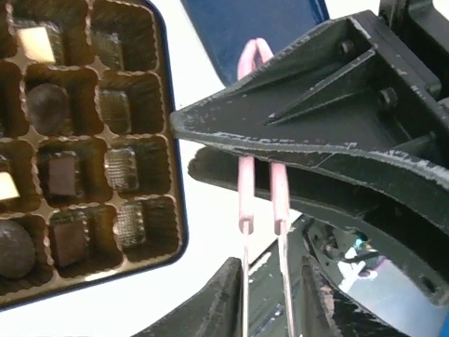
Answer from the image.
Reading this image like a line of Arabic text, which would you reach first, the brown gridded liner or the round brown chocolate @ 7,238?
the brown gridded liner
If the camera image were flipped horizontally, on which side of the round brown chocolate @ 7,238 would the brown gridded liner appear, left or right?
left
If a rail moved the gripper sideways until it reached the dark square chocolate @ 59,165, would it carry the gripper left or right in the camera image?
left
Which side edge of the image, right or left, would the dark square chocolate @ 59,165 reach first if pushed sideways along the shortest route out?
left
